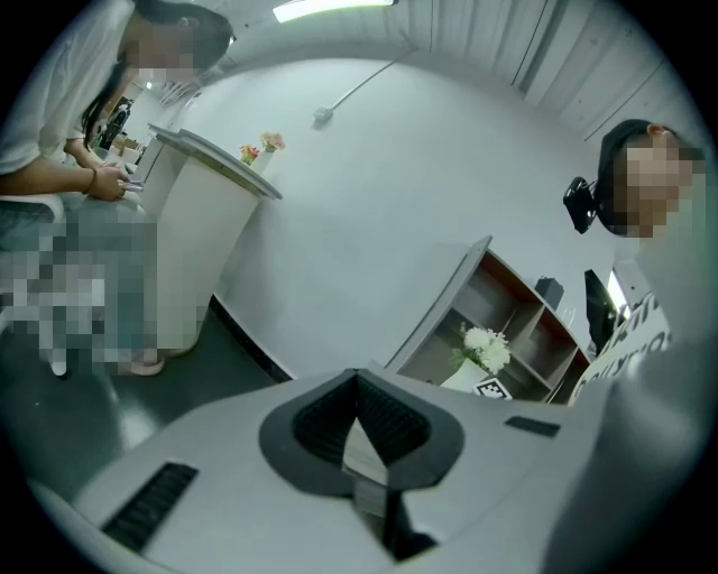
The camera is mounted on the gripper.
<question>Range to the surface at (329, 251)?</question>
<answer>681 millimeters.</answer>
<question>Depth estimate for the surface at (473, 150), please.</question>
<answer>560 millimeters.</answer>
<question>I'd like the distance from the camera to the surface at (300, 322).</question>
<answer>703 millimeters.</answer>
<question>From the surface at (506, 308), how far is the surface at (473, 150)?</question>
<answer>720 millimeters.</answer>
